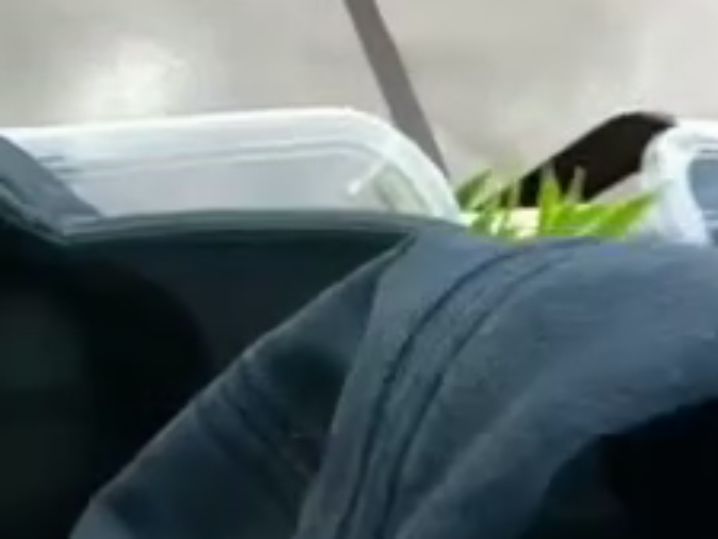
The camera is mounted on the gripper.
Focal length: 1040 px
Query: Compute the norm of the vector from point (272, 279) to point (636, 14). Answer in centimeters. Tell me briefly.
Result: About 240cm apart.
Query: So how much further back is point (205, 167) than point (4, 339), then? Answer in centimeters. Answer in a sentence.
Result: That's about 9cm.
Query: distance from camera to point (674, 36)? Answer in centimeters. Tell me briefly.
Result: Roughly 247cm from the viewpoint.
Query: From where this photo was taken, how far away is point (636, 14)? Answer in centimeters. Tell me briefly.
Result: Approximately 244cm.
